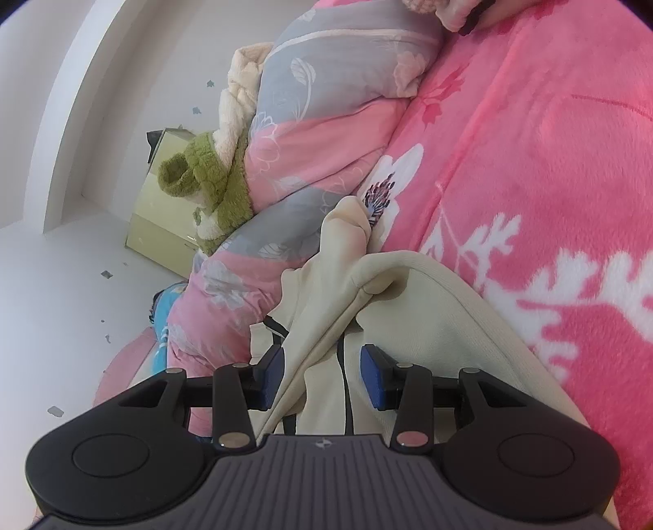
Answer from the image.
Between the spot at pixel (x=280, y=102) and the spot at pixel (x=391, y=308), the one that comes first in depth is the spot at pixel (x=391, y=308).
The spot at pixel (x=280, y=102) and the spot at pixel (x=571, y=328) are 47.3 centimeters apart.
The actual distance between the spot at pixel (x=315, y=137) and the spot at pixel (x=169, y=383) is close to 43.5 centimeters.
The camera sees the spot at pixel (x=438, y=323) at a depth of 12.1 centimeters.
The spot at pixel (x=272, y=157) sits 44.9 centimeters from the camera.
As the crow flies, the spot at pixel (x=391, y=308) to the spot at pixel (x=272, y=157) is 37.3 centimeters.
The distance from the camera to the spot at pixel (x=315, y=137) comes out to 43.3 centimeters.
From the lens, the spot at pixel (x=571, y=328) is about 7.5 centimeters away.
